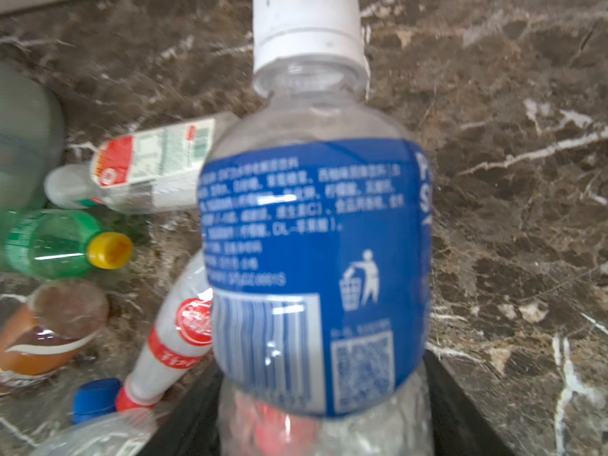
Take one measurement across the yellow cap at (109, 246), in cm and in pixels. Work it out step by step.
True size ≈ 3.0 cm
Opposite edges: (109, 232), (109, 268)
Size in pixels = 268 - 232 = 36 px
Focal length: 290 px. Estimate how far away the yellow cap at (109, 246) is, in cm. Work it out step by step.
Depth = focal length × true size / size in pixels = 290 × 3.0 / 36 = 24.2 cm
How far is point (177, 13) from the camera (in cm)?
35.1
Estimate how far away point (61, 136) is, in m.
0.350
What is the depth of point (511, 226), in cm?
20.7
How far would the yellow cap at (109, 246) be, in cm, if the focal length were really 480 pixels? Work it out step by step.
Depth = focal length × true size / size in pixels = 480 × 3.0 / 36 = 40.0 cm
